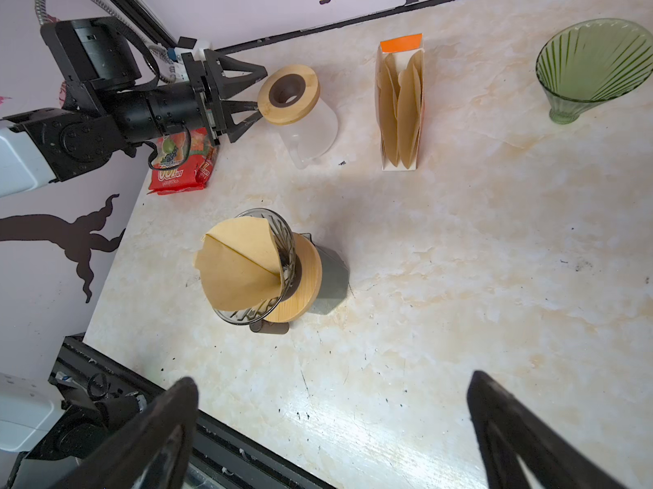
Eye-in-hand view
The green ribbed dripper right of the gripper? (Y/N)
Y.
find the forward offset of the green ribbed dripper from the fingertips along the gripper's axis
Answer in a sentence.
Depth-wise, along the approach, the green ribbed dripper lies in front of the fingers by 27.7 cm.
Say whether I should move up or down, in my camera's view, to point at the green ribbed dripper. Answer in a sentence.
For the fingers to point right at the green ribbed dripper, the wrist-cam view says move up.
